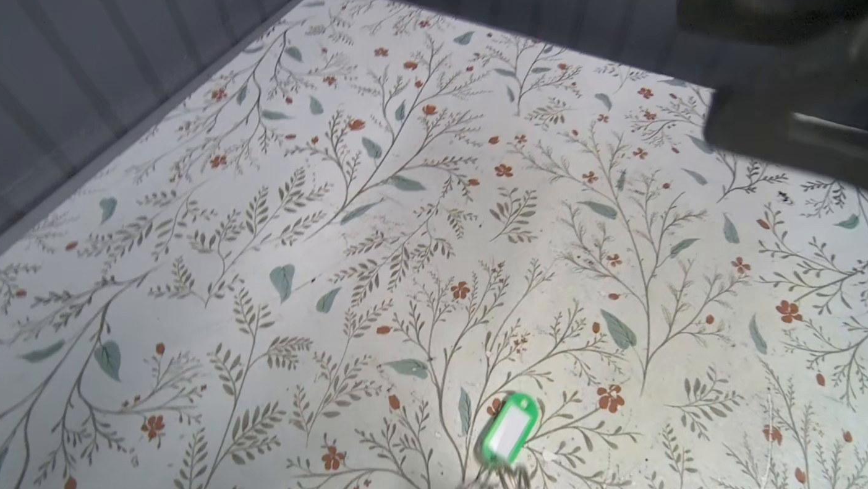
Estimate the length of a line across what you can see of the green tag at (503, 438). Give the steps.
Real size: about 5.0 cm
Edge pixels: (488, 467), (528, 395)
Apparent size = sqrt((528 - 488)^2 + (467 - 395)^2) = 82 px
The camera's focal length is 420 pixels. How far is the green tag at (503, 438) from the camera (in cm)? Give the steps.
Depth = focal length * real size / apparent size = 420 * 5.0 / 82 = 25.6 cm
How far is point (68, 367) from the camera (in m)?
0.274
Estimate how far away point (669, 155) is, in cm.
39.9
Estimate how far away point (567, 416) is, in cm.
27.1
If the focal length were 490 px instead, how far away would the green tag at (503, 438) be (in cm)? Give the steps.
Depth = focal length * real size / apparent size = 490 * 5.0 / 82 = 29.9 cm
